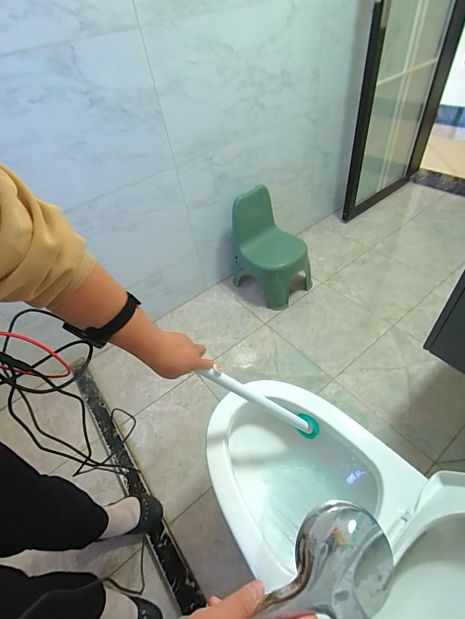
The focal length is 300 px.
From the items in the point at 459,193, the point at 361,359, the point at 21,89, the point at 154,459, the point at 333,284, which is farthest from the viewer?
the point at 459,193

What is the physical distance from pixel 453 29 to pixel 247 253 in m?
1.624

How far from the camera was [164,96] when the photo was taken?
107.3 cm

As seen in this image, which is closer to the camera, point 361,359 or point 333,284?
point 361,359

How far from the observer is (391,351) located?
1.230 m

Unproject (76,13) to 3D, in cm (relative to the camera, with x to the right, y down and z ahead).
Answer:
(-41.5, -78.7, 80.1)

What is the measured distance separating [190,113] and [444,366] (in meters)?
1.360

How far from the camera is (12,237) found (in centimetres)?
26.7

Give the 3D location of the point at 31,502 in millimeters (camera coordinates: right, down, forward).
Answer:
(-381, 366, 571)

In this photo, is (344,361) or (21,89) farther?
(344,361)

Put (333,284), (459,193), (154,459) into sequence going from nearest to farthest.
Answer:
(154,459) < (333,284) < (459,193)

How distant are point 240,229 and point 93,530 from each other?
1293mm

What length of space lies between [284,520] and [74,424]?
2.990 ft

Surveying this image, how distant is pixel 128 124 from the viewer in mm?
984

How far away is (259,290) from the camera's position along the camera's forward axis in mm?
1513

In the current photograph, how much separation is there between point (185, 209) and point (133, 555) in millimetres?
1207

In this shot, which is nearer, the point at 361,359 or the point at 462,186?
the point at 361,359

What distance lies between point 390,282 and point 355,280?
0.530 feet

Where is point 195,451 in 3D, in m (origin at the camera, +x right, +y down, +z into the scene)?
(-0.130, 0.493, 1.047)

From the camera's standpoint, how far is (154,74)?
1024 millimetres

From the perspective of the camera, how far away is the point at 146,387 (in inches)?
50.12

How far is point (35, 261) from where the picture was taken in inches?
11.94

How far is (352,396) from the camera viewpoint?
1.144 meters
